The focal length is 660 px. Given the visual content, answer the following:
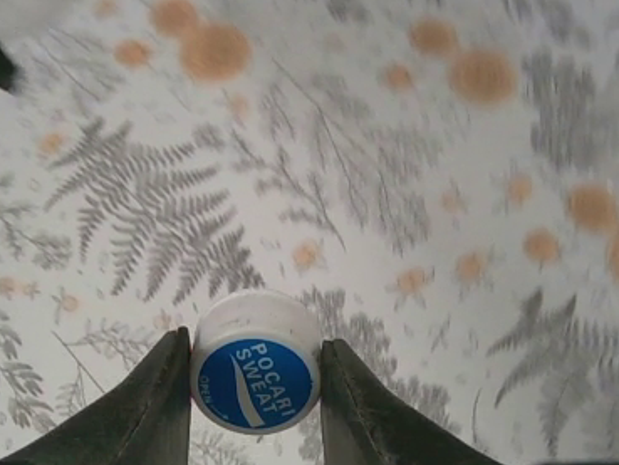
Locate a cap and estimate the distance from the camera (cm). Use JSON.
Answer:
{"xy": [252, 376], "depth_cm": 13.2}

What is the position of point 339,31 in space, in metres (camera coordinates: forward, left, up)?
(0.444, -0.019, 0.132)

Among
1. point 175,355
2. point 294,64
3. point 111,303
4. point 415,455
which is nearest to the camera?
point 415,455

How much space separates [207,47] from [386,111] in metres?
0.127

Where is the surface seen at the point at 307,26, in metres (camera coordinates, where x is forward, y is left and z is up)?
(0.446, 0.002, 0.137)

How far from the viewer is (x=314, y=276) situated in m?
0.385

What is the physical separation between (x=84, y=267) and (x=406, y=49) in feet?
0.809

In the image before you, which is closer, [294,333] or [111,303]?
[294,333]

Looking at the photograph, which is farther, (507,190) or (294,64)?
(294,64)

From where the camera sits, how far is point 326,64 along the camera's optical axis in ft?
1.427

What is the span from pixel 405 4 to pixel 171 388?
1.295 ft

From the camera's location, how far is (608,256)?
15.24 inches

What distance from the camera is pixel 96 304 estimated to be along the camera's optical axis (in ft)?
1.248

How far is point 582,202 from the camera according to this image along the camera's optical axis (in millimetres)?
399

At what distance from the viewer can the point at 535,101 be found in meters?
0.423

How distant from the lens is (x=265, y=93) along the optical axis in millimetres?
428

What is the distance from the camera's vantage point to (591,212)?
1.301ft

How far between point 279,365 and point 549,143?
1.080ft
